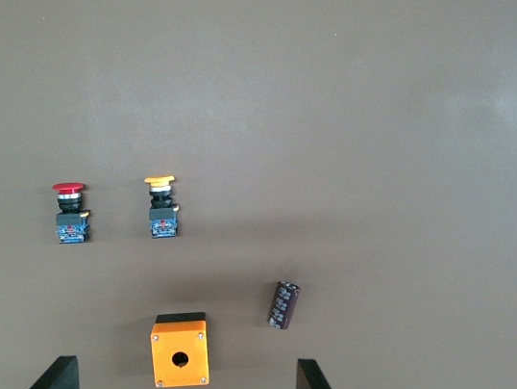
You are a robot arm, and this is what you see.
What distance is the orange box located at (180, 358) from the camera at? In cm, please. Number only.

50.5

Width across the orange box located at (180, 358), please. In cm, please. Number only.

7.1

